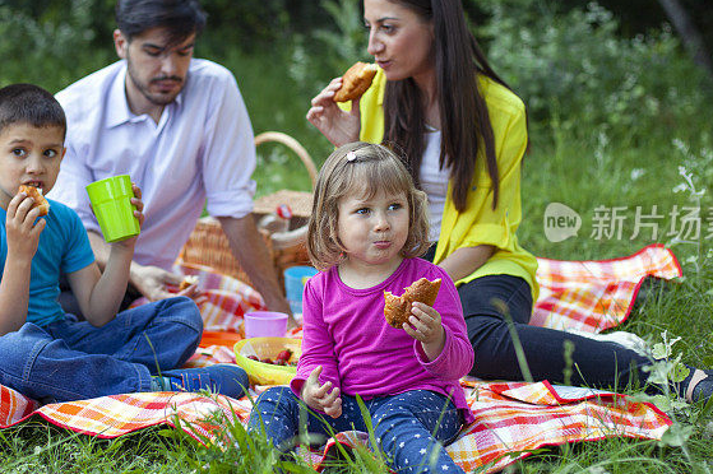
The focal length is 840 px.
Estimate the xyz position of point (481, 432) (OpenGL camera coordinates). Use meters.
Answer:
(0.33, -0.53, -2.29)

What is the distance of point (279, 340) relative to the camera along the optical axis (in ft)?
9.75

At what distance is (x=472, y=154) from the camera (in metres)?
2.97

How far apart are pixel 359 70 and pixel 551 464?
60.0 inches

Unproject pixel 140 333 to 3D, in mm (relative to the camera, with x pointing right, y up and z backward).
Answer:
(-735, -328, -2851)

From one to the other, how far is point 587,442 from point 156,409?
116 cm

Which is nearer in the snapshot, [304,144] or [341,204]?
[341,204]

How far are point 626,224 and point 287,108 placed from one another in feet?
11.5

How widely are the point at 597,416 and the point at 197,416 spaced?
1065mm

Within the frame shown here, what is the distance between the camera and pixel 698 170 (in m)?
4.34

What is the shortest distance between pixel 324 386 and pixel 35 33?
7.01m

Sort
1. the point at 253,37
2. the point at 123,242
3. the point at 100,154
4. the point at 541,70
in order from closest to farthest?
the point at 123,242, the point at 100,154, the point at 541,70, the point at 253,37

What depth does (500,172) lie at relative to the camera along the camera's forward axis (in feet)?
9.90

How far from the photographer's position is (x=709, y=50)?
8680 mm

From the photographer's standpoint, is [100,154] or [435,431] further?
[100,154]

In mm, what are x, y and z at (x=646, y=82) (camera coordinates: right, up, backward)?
(2147, 1152, -6360)

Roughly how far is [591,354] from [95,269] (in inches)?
64.8

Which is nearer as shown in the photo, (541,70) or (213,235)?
(213,235)

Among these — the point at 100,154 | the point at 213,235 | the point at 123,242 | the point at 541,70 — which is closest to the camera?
the point at 123,242

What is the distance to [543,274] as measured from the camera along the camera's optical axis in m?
3.79

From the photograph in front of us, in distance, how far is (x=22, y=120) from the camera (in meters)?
2.46

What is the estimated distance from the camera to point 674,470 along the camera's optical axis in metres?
2.01

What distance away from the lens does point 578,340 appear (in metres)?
2.68
